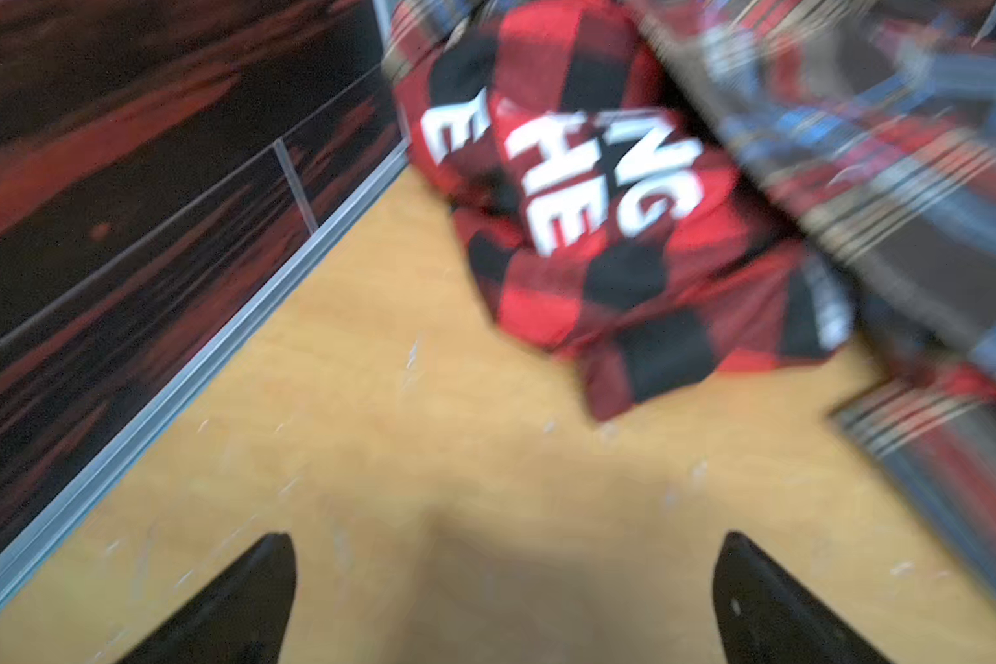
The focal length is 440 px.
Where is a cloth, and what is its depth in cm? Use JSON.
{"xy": [641, 267], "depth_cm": 19.3}
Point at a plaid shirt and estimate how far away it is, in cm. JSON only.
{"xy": [917, 143], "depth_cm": 19.8}
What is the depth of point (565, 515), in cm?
16.4
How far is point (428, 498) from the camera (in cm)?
17.4
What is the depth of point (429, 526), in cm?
16.7
